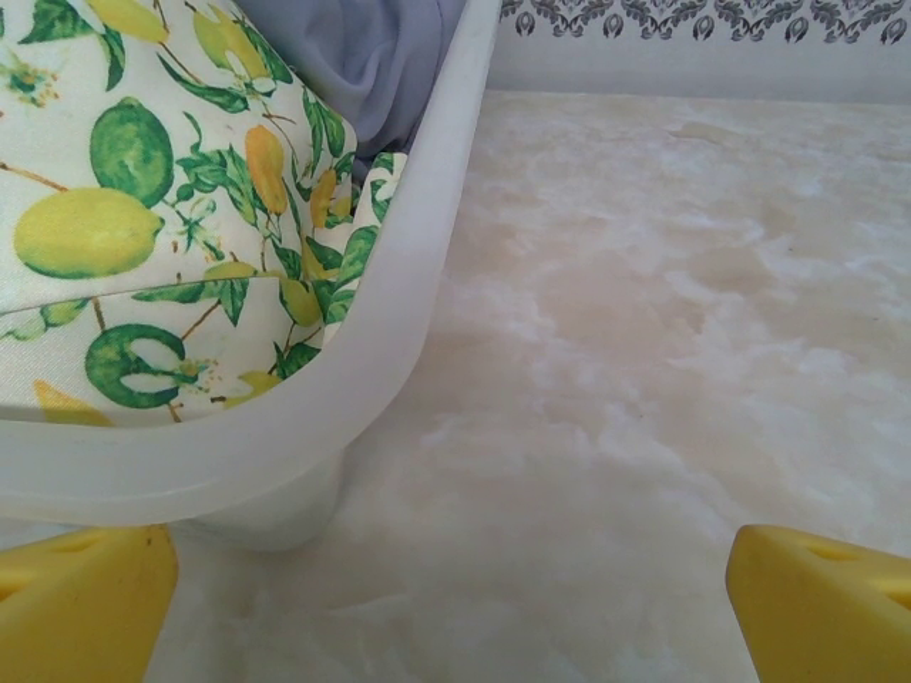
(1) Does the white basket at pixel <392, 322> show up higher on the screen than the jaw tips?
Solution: yes
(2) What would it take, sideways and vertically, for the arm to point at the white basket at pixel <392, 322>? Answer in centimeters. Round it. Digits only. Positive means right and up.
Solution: -1, 3
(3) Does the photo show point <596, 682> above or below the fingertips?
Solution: below
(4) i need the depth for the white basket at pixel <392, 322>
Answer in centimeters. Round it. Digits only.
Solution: 10
